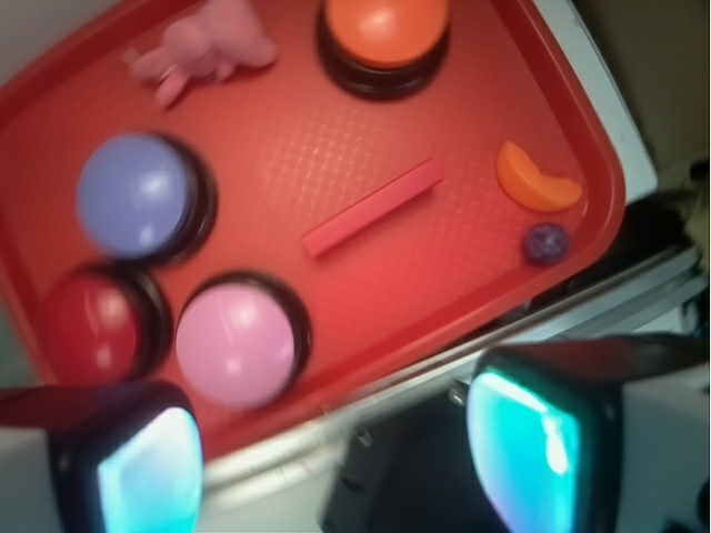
How much is the distance from the pink plush toy located at <208, 43> to the small red bar-shaped block located at <428, 174>? Round it. Write numbers in words.
Sixteen centimetres
what is distance of the red tray to the camera
Round it. Write numbers in words.
Twenty-four centimetres
